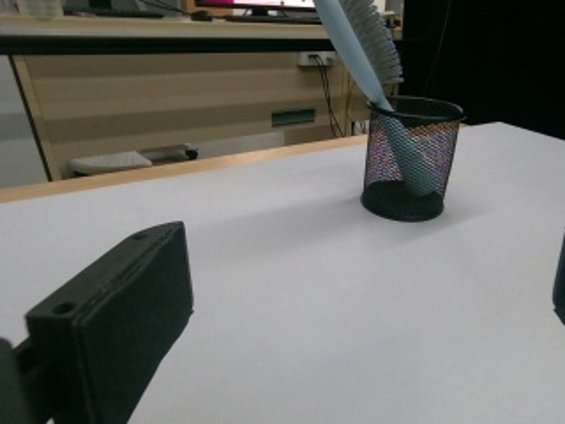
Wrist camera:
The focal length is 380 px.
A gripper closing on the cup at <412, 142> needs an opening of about 2.9 in.
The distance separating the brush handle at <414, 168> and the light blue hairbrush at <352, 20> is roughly 5.1 in.
